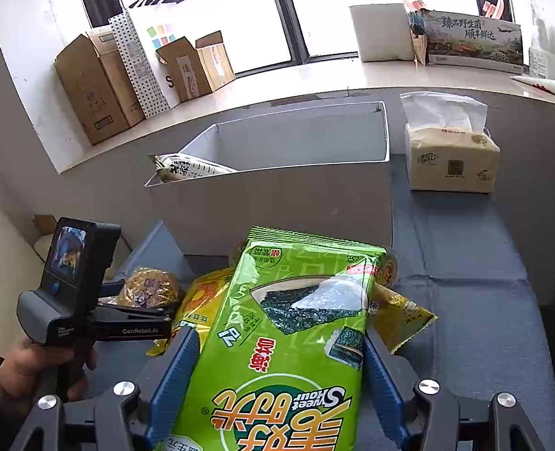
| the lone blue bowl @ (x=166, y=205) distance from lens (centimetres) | Not in the image. |
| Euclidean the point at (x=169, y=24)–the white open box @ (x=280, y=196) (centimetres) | 95.9 |
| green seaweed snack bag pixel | (x=280, y=368) |
